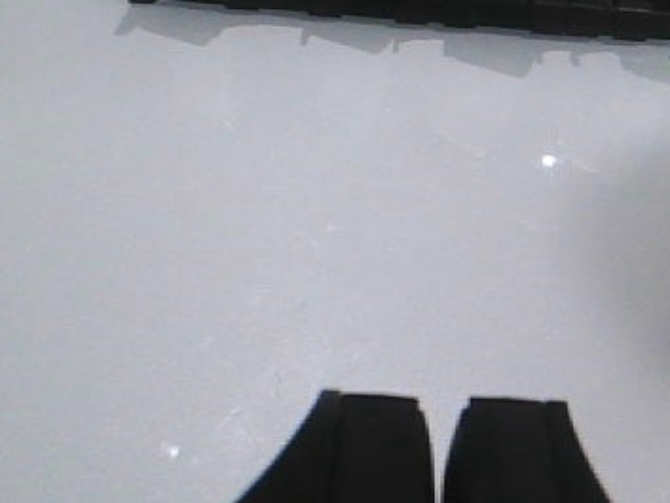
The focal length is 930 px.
In the real scene, point (450, 391) and point (236, 300) are separated by 11.6cm, point to point.
Between point (631, 242) and point (450, 391), the greater distance from the camera belongs to point (631, 242).
Looking at point (236, 300) and point (260, 101), the camera sits closer to point (236, 300).
Point (202, 181) has a depth from the camera of 52.9cm.
Along the camera's viewing axis, point (445, 245) is 48.8cm out.
Point (338, 272) has a depth from the camera of 47.4cm.
